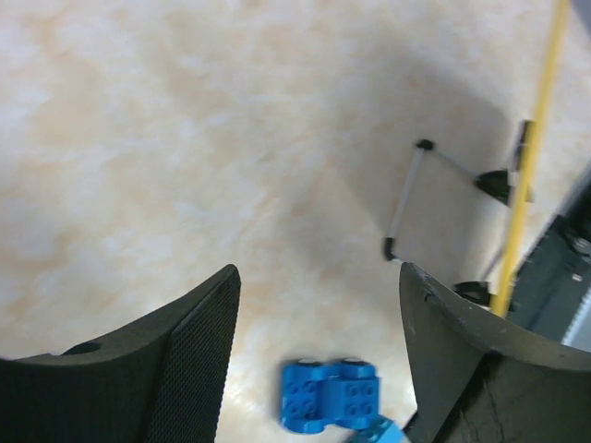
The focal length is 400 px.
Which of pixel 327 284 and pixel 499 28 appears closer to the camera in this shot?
pixel 327 284

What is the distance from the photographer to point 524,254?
51.3cm

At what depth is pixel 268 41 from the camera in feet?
1.350

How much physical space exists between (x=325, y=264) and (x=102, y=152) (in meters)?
0.221

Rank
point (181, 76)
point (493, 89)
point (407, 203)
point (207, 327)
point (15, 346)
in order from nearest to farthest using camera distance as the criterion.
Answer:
point (207, 327) → point (15, 346) → point (181, 76) → point (407, 203) → point (493, 89)

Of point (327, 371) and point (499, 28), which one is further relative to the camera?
point (499, 28)

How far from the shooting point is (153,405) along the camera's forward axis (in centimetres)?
7.6

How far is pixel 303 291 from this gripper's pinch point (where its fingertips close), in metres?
0.239

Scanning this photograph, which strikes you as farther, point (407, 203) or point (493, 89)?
point (493, 89)

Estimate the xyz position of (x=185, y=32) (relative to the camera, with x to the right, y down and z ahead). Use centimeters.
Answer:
(-10.3, -17.7, 37.8)

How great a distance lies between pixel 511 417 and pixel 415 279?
71 millimetres

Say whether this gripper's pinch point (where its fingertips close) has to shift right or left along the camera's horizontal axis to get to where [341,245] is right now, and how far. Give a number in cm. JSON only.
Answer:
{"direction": "right", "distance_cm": 3.8}

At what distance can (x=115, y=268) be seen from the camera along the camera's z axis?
0.325 meters

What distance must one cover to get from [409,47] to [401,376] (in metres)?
0.388

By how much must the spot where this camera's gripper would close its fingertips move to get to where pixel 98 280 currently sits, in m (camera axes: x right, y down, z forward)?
(-0.162, 0.026, 0.170)

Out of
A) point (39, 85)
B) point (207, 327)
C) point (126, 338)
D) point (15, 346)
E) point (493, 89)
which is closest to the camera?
point (126, 338)

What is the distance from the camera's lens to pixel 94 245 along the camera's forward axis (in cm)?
32.2

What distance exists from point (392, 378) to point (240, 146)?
281 millimetres

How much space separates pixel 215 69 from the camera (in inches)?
15.12

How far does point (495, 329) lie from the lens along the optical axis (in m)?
0.086

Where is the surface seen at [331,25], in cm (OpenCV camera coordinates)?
(4.1, -22.1, 44.6)

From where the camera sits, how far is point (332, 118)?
1.400 ft

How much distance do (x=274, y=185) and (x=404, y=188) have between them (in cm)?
15.6

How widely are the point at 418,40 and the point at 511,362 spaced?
51.5 cm

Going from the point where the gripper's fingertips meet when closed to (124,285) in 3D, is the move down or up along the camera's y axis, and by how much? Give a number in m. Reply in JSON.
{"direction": "down", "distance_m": 0.032}

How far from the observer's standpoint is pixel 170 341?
83 millimetres

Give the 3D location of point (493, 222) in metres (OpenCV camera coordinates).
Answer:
(0.255, 0.002, 0.497)
